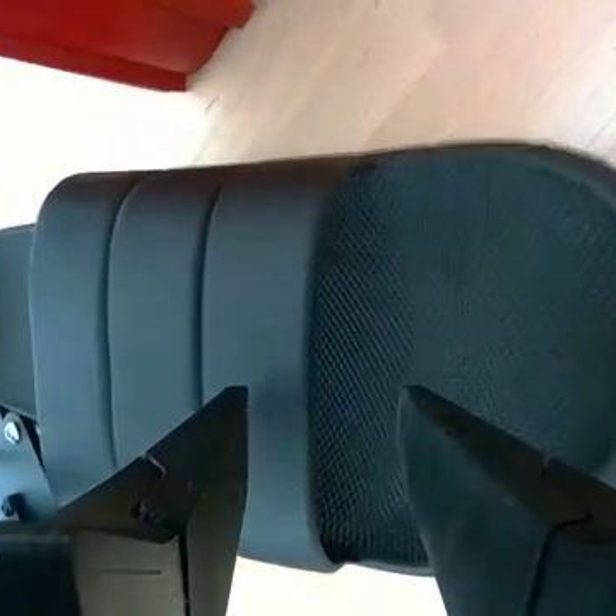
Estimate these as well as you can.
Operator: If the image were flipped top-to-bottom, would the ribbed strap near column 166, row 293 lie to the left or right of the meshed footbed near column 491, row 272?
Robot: left
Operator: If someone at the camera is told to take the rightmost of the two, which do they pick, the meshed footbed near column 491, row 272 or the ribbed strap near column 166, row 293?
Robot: the meshed footbed
